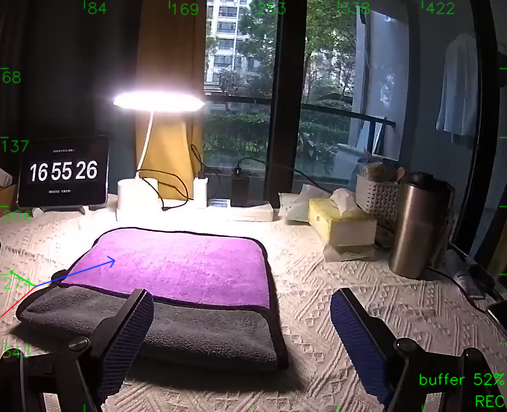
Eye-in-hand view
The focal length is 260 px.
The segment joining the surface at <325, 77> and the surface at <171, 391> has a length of 2.82 meters.
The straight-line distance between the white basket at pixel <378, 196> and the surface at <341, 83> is 2.42 meters.
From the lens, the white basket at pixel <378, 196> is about 0.52 meters away.
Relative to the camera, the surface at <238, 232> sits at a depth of 0.50 meters.
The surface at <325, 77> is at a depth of 2.42 meters.
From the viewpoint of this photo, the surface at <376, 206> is 0.53 meters away.
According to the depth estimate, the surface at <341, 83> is 2.47 meters from the camera.
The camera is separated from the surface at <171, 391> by 0.17 meters.
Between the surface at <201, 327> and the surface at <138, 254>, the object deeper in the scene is the surface at <138, 254>.
